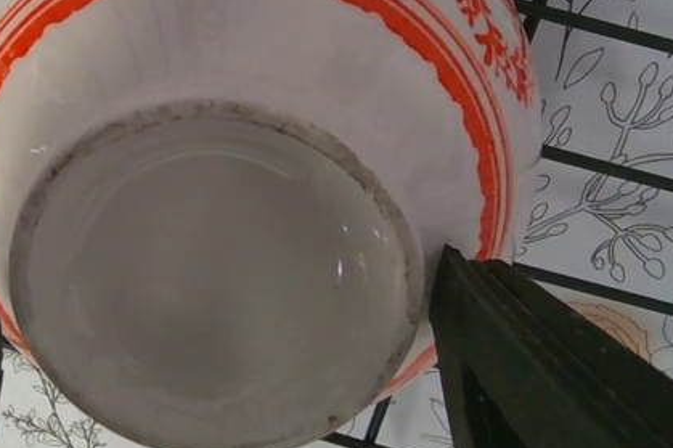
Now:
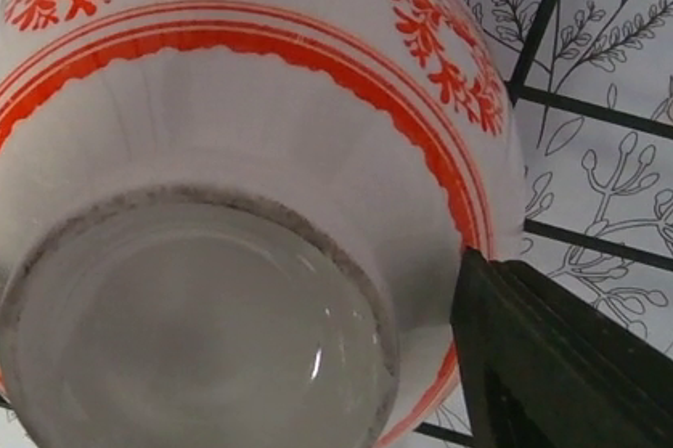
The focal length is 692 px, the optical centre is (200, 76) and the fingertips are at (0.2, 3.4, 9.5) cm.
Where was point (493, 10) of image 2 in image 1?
out of view
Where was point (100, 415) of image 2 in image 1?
[106, 330]
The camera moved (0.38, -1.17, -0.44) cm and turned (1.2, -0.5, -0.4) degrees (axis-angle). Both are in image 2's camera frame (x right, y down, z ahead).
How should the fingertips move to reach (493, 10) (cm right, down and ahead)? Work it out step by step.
In image 1: out of view, so can't triangulate
Estimated depth: about 15.2 cm
Right of the camera = (x - centre x) * depth / focal length = (493 - 200) * 15.2 / 692 = 6.4 cm
Down from the camera = (y - centre y) * depth / focal length = (10 - 76) * 15.2 / 692 = -1.4 cm
Offset = (right, down, depth) - fingertips = (6.4, -1.4, 15.2) - (0.2, 3.4, 9.5) = (6.2, -4.8, 5.7) cm
Between the fingers? no
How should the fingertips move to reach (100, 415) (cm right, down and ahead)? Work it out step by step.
In image 1: (106, 330)
Lens distortion: small
With the camera's turn undone = (106, 330) rotated by (-1.2, 0.5, 0.4) degrees = (110, 346)
Shift in y = 346 - 415 = -69 px
Pixels from centre = 346 - 76 = 270 px
Depth = (focal length * move down - pixels from centre * move ahead) / shift = (692 * (-1.17) - 270 * (-0.44)) / (-69) = (-809.64 - (-118.8)) / (-69) = -690.84 / (-69) = 10.0 cm
Right of the camera = (x - centre x) * depth / focal length = (100 - 200) * 10.0 / 692 = -1.4 cm
Down from the camera = (y - centre y) * depth / focal length = (415 - 76) * 10.0 / 692 = 4.9 cm
Offset = (right, down, depth) - fingertips = (-1.4, 4.9, 10.0) - (0.2, 3.4, 9.5) = (-1.6, 1.5, 0.5) cm
Between the fingers? maybe
